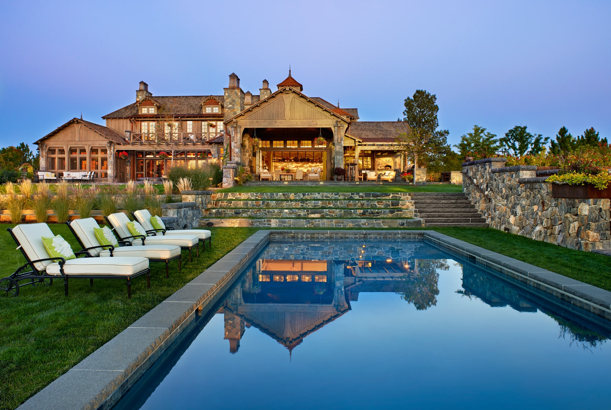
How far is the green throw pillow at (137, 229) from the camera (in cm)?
669.5
